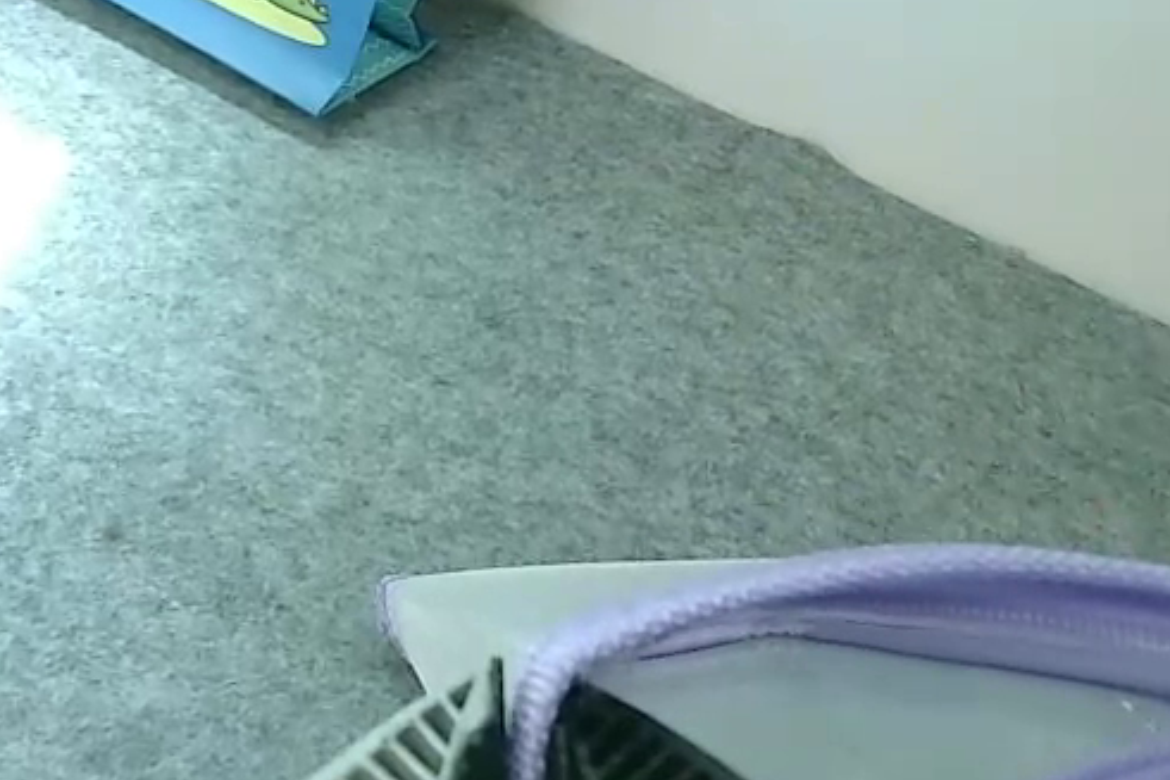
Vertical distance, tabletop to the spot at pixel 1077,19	96 mm
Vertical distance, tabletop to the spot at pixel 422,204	0 mm
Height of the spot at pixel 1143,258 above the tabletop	21 mm
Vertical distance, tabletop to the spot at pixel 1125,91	79 mm
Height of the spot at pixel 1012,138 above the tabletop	43 mm
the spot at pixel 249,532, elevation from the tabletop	0 mm
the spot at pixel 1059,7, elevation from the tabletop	97 mm
